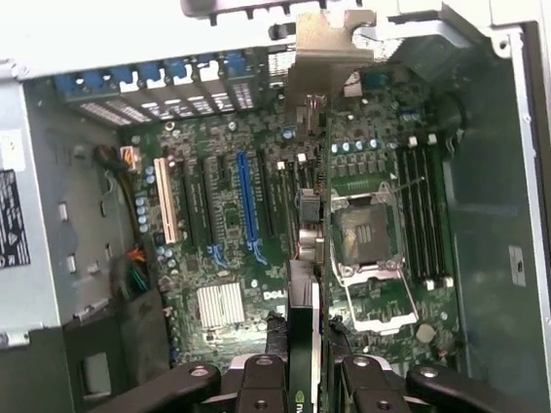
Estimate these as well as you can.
From the lens, the spot at pixel (125,130) is about 16 in away.
The distance from the camera to the spot at pixel (484,263) exceeds that to the spot at pixel (523,334) by 2 in.
Of the spot at pixel (351,392) and the spot at pixel (454,356), the one nearer the lens is the spot at pixel (351,392).
A string stretched from the spot at pixel (351,392) to the spot at pixel (519,209) would measure 9 in.
Depth comparison of the spot at pixel (519,209) and the spot at pixel (419,198): the farther is the spot at pixel (419,198).
